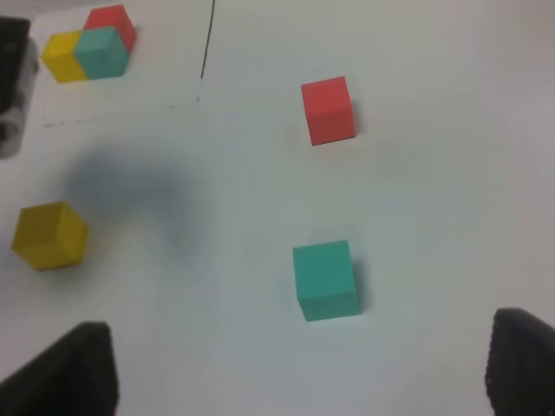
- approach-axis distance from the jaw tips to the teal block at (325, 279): 206 mm.
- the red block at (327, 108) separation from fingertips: 350 mm.
